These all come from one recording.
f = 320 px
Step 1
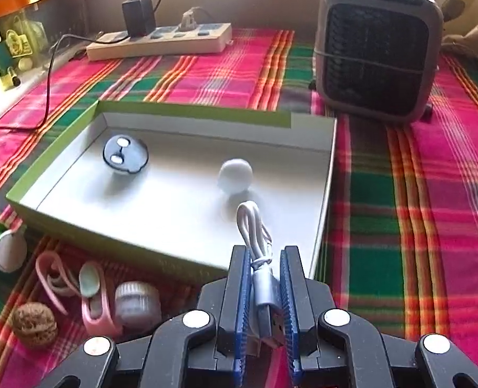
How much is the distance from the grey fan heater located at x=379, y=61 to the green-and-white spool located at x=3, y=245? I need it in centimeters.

34.4

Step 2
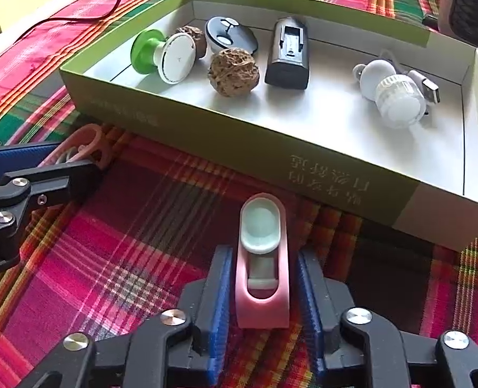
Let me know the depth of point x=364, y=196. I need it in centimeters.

12.3

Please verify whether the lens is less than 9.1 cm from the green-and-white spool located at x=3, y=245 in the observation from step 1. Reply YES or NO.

NO

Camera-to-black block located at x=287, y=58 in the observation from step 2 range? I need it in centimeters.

17.8

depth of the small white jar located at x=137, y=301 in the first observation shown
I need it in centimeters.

16.5

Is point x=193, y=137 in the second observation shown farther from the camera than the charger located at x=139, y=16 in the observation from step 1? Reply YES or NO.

NO

